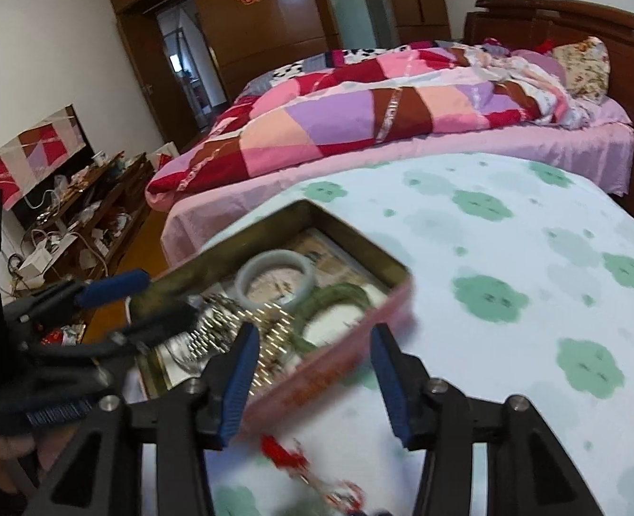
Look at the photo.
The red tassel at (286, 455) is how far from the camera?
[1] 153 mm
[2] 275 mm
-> 1
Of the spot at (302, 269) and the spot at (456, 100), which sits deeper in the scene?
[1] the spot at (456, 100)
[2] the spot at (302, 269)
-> 1
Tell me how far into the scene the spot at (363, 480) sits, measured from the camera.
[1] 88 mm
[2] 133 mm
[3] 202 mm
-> 2
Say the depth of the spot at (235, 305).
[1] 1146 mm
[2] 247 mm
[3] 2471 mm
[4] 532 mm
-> 2
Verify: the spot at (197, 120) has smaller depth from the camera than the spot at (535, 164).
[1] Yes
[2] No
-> 2
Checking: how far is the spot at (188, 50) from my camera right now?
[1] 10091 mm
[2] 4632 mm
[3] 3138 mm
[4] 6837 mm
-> 3
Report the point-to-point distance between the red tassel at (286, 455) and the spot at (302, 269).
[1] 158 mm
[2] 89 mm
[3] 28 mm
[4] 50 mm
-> 1
